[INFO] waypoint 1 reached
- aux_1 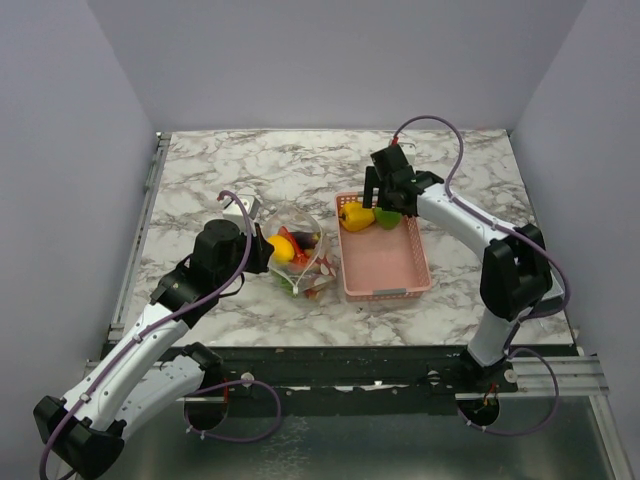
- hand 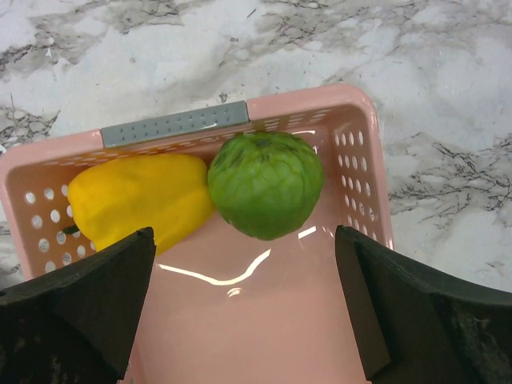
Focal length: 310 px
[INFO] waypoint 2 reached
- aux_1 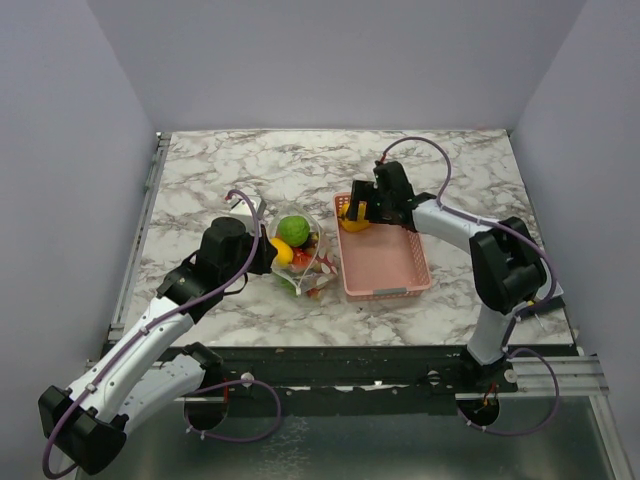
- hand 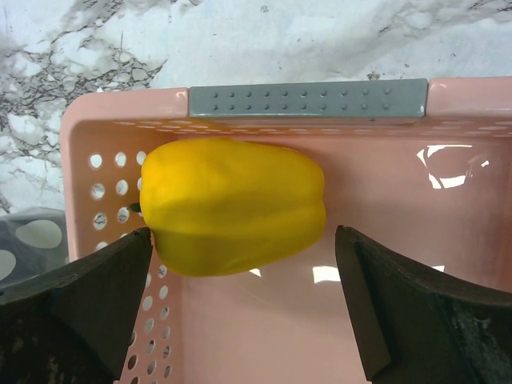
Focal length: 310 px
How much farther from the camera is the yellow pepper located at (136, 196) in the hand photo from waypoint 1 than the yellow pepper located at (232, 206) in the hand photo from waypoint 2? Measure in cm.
5 cm
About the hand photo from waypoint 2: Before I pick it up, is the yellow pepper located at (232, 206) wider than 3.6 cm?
Yes
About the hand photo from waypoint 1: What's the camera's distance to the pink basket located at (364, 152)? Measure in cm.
About 17 cm
